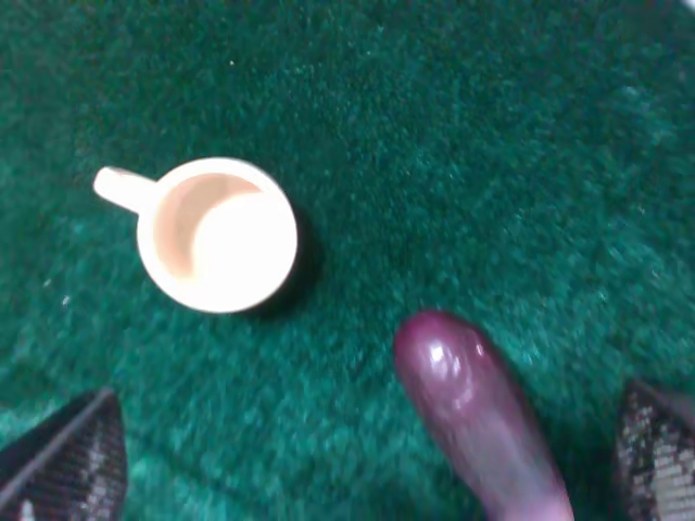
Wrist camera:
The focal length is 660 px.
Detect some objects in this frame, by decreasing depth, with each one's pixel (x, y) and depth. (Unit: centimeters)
1. white cup: [215, 234]; 27.1 cm
2. purple eggplant: [466, 396]; 26.7 cm

